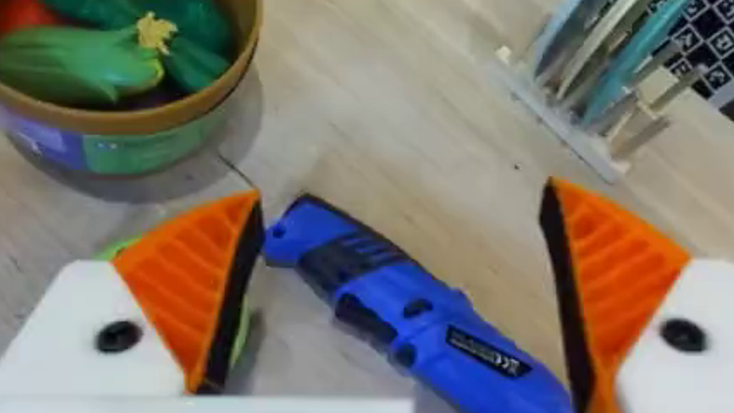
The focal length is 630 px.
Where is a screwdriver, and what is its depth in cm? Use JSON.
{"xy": [420, 325], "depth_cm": 33.1}
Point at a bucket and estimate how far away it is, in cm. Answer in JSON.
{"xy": [101, 125], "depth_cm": 26.9}
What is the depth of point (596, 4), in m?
0.400
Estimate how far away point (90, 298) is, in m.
0.129
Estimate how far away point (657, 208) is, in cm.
46.7
